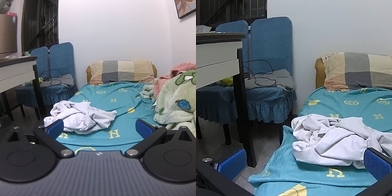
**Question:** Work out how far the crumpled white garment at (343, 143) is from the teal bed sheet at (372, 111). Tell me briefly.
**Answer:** Around 417 mm.

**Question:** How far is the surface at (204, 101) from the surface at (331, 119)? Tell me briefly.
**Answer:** 1006 mm

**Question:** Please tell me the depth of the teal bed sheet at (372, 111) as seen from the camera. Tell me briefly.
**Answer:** That's 785 mm.

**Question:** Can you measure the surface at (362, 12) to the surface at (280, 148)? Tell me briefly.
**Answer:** Approximately 1221 mm.

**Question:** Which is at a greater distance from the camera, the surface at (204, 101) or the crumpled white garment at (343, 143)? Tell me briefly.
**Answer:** The surface at (204, 101) is the farther one.

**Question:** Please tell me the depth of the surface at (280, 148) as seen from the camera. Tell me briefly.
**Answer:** That's 590 mm.

